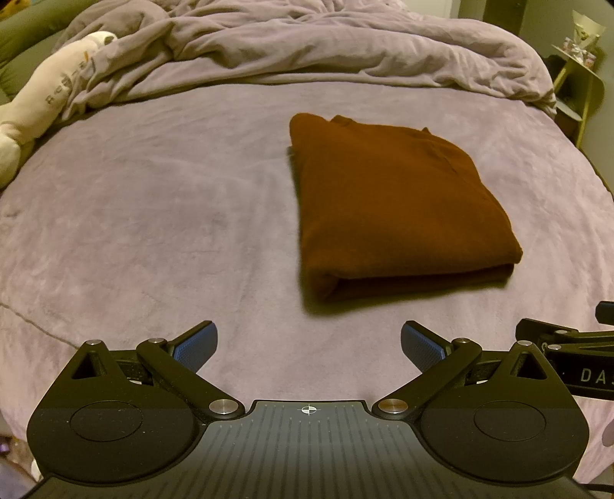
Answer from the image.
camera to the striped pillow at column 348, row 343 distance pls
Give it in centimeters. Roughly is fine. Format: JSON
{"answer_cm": null}
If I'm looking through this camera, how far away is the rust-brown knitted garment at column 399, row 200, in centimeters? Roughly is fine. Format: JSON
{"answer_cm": 25}
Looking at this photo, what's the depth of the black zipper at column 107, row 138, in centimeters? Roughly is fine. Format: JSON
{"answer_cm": null}
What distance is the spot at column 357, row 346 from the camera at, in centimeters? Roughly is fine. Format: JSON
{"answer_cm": 22}
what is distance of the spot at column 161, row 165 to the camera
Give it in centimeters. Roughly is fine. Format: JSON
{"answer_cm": 37}
